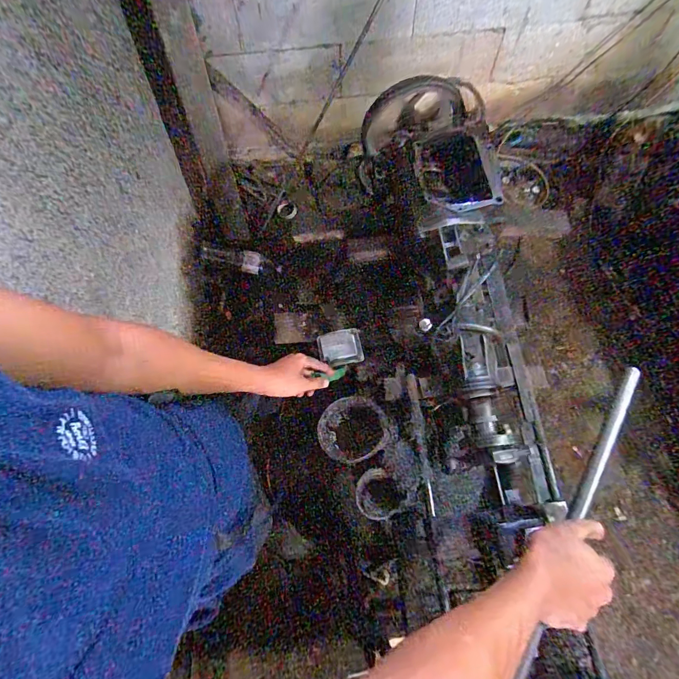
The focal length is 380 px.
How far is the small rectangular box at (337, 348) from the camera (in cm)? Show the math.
Edge pixels: (319, 353), (361, 344)
Real span ≈ 8.8 cm
Apparent span = sqrt((361 - 319)^2 + (353 - 344)^2) = 43 px
Depth = focal length * real span / apparent span = 380 * 8.8 / 43 = 77.8 cm
